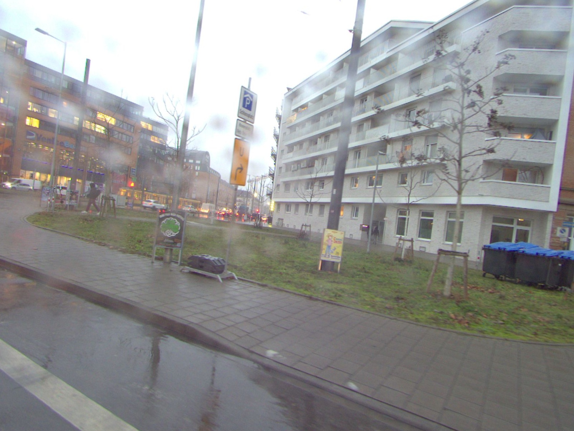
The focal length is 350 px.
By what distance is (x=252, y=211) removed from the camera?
7.40 m

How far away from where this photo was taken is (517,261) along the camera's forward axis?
44.6 ft

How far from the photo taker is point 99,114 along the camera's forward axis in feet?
56.2

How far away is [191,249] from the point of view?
1122 cm

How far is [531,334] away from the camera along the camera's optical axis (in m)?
6.04

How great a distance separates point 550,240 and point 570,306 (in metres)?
16.4

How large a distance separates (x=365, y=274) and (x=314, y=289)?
3.47 meters

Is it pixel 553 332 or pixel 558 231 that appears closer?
pixel 553 332

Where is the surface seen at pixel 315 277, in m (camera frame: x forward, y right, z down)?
(9.22, 0.76, 1.57)

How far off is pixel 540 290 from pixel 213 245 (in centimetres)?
1192

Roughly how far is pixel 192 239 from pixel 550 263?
13.4 metres

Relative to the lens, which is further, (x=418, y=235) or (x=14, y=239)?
(x=418, y=235)

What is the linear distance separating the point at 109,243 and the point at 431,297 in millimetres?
8646

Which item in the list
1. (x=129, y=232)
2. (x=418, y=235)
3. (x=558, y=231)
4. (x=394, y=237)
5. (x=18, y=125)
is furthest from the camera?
(x=18, y=125)

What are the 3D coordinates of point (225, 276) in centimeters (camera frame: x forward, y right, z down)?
(732, -128, 121)

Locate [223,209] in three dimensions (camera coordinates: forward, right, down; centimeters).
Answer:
(719, -128, -10)

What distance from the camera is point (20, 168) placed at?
3045 inches

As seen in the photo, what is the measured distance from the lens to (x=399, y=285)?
9.53 meters

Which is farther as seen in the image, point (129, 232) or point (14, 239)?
point (129, 232)

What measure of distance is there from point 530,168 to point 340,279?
71.6 feet

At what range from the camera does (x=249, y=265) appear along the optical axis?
9703 millimetres

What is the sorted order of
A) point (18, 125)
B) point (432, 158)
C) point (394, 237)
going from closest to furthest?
point (432, 158) < point (394, 237) < point (18, 125)

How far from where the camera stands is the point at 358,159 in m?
38.8
